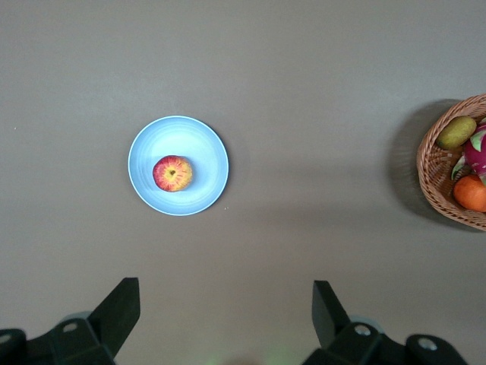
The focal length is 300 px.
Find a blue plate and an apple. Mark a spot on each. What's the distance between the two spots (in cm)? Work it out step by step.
Blue plate: pixel (176, 134), depth ≈ 59.1 cm
Apple: pixel (172, 170), depth ≈ 54.9 cm
Gap across the image ≈ 7.4 cm
Depth gap = 59.1 − 54.9 = 4.2 cm
Distance = √(gap across the image² + depth gap²) = √(7.4² + 4.2²) = 8.5 cm
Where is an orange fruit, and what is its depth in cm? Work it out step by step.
Position in the image: (469, 189)
Edges: (469, 175), (469, 208)
Span in the image = 208 − 175 = 33 px
Physical span ≈ 6.5 cm
Depth = focal length × physical span / span in the image = 300 × 6.5 / 33 = 59.1 cm
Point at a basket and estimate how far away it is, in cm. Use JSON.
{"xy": [436, 163], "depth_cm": 59.9}
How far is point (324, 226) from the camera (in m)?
0.64
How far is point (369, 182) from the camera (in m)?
0.62
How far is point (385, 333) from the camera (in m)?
0.68
